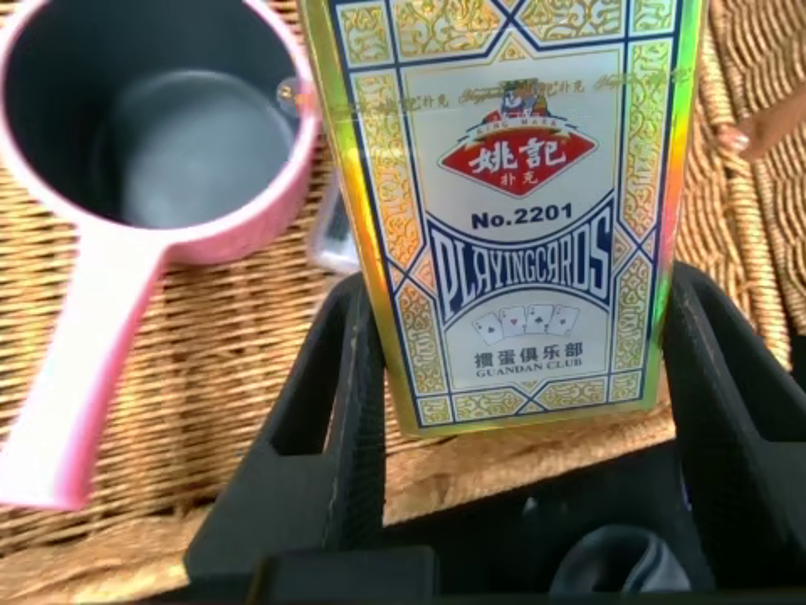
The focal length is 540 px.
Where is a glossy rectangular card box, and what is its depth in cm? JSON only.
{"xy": [509, 200], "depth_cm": 9.0}
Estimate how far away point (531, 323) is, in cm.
10.4
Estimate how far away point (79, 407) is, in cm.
12.6
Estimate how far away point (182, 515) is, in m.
0.195
